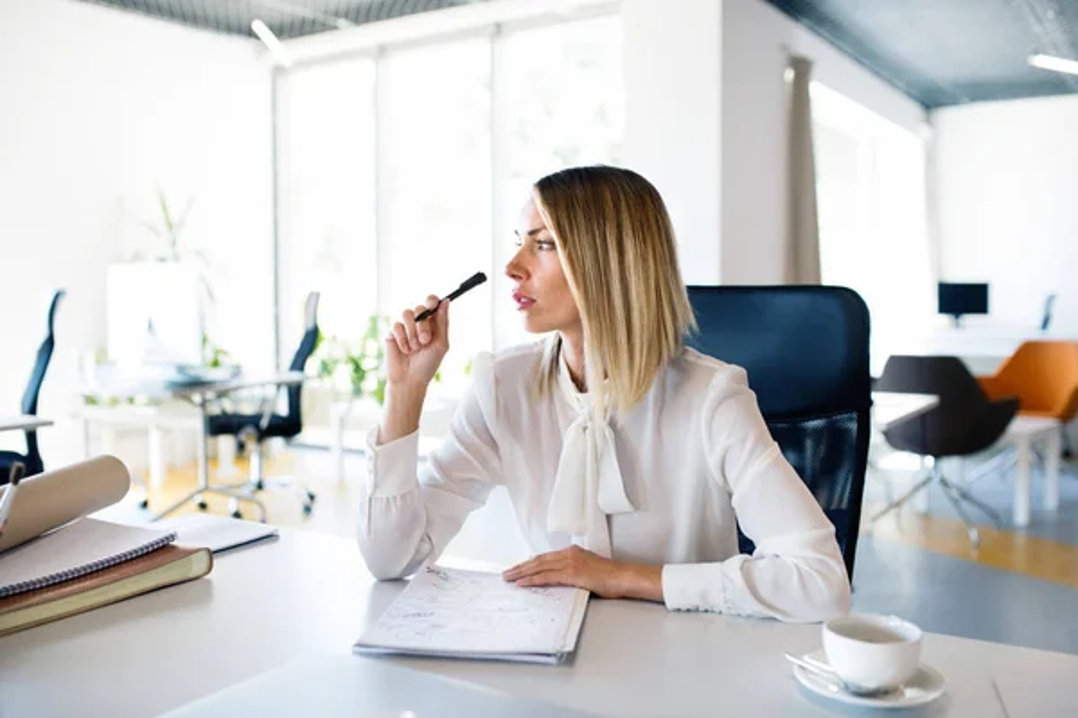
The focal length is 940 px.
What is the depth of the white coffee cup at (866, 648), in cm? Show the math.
Edges: (823, 650), (921, 650)
Actual size: about 8.5 cm
Apparent size = 921 - 823 = 98 px
Depth = focal length * actual size / apparent size = 940 * 8.5 / 98 = 81.5 cm
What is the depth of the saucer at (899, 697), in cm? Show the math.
Edges: (793, 672), (944, 692)
Actual size: about 13.5 cm
Apparent size = sqrt((944 - 793)^2 + (692 - 672)^2) = 152 px
Depth = focal length * actual size / apparent size = 940 * 13.5 / 152 = 83.5 cm
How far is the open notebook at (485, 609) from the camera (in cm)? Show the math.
Edges: (369, 624), (579, 634)
Actual size: about 22.4 cm
Apparent size = sqrt((579 - 369)^2 + (634 - 624)^2) = 210 px
Depth = focal length * actual size / apparent size = 940 * 22.4 / 210 = 100.3 cm
